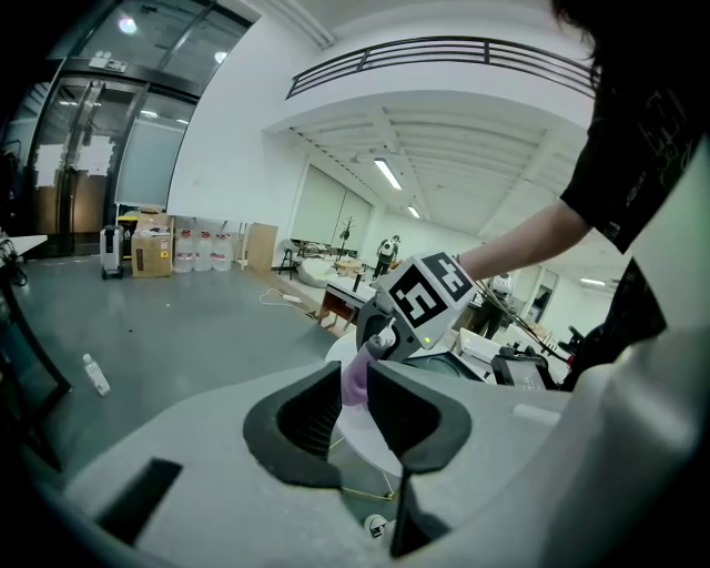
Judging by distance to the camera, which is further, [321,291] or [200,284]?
[321,291]

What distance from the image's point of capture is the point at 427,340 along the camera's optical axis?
0.152 m

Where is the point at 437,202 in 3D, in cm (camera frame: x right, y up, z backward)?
(218.5, 207.1, -393.4)

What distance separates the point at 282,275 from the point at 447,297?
339.5 centimetres

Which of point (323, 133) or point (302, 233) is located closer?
point (323, 133)

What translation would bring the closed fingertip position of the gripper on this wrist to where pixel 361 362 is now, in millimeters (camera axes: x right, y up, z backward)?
(1, -65, -118)

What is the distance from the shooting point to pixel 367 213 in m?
5.328

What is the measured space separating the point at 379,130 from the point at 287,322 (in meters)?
2.563

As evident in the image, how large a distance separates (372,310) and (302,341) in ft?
4.200

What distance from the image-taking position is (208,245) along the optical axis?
173.7 cm

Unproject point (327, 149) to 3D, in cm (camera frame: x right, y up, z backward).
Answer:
(-56.8, 276.0, -296.1)

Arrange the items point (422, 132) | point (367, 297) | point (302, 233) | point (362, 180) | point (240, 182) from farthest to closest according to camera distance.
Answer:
1. point (362, 180)
2. point (302, 233)
3. point (240, 182)
4. point (422, 132)
5. point (367, 297)

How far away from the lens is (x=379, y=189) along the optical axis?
4.500 m

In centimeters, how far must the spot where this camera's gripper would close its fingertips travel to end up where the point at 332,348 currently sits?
32.9

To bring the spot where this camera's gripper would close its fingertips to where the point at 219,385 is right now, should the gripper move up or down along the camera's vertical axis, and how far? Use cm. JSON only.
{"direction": "down", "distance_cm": 53.2}

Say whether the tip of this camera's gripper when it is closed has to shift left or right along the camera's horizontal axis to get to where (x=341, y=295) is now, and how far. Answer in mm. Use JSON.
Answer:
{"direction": "left", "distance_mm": 132}

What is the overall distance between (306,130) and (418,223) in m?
3.723

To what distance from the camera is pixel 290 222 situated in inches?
126.63

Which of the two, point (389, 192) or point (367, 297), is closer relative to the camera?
point (367, 297)

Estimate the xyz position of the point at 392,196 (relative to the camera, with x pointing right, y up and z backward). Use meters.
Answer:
(1.127, 2.543, -4.706)

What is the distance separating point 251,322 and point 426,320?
155.3cm

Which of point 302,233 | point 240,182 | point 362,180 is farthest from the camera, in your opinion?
point 362,180

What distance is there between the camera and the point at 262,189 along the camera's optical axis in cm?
249.3

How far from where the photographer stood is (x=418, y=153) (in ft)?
7.281

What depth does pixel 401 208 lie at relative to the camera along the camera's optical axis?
4.670 m

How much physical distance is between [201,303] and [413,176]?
3.915 m

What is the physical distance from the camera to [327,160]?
131.63 inches
